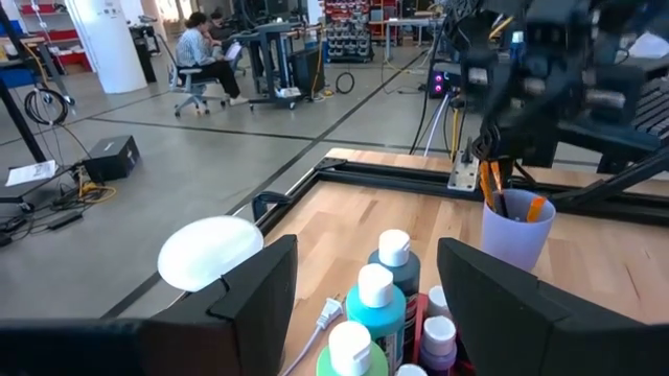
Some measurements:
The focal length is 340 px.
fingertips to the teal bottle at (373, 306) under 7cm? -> no
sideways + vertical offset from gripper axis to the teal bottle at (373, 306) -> right by 1.7cm / down by 11.8cm
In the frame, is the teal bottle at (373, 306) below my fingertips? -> yes
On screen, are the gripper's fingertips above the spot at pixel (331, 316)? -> yes
